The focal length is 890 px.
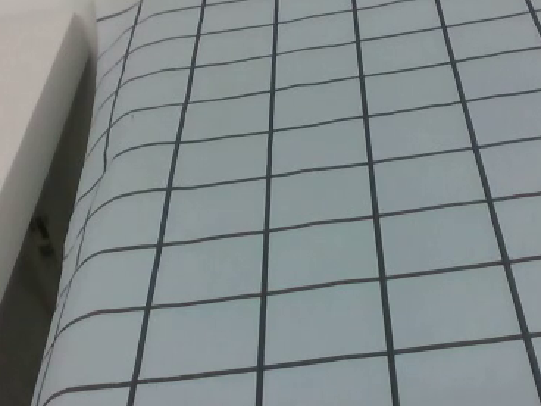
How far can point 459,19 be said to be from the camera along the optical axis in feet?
1.63

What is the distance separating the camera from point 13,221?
0.46 metres

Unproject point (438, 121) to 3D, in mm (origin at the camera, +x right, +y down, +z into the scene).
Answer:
(79, -38, 421)

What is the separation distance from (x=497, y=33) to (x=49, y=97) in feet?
0.85

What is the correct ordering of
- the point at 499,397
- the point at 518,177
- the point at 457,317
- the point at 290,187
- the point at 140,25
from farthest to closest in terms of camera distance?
the point at 140,25
the point at 290,187
the point at 518,177
the point at 457,317
the point at 499,397

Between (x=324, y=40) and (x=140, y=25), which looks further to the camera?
(x=140, y=25)

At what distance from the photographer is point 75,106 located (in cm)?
59.1

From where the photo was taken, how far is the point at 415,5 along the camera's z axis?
20.50 inches

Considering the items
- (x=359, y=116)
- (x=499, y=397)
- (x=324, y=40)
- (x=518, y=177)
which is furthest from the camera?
(x=324, y=40)

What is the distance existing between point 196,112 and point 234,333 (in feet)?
0.55

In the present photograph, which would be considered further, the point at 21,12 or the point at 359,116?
the point at 21,12

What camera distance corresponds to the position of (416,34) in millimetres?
493

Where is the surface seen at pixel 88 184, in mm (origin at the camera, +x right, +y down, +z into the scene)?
(-89, -9, 446)

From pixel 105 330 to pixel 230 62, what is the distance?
20.7cm

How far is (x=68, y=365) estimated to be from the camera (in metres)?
0.34

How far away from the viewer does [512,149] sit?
1.287 ft

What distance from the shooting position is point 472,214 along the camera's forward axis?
36.2cm

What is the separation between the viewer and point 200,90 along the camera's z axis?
48.6cm

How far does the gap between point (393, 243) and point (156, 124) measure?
163 millimetres

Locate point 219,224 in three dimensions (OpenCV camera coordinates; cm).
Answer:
(-2.2, 0.9, 38.8)

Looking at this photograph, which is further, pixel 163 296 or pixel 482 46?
pixel 482 46

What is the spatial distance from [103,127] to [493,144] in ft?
0.68

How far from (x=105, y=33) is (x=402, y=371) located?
0.35 metres
